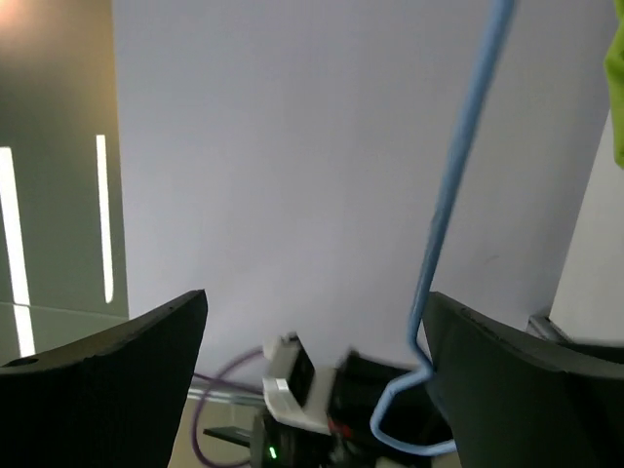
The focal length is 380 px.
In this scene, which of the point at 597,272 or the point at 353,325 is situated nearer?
the point at 597,272

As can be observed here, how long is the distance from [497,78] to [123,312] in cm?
96.0

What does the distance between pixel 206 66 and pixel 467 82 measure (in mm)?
489

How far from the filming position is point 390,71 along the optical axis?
0.71 m

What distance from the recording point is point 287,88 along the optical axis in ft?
2.39

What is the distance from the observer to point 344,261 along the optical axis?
826 mm

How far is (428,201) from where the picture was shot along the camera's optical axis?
77.7 cm

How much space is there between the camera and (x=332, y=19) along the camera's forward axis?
2.251 ft

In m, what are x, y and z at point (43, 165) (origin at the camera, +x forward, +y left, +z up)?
(0.826, 0.593, 0.094)

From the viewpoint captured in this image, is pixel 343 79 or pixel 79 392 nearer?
pixel 79 392

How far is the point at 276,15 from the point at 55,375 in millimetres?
732

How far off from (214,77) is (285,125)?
0.16m

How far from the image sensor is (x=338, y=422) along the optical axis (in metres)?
0.30

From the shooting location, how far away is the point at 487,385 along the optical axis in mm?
94

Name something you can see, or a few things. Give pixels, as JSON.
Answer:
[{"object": "blue wire", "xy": [450, 191]}]

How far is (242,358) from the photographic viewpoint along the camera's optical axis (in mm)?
915

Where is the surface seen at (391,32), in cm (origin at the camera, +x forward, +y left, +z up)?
(68.8, -13.7, 31.6)

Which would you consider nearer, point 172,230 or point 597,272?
point 597,272
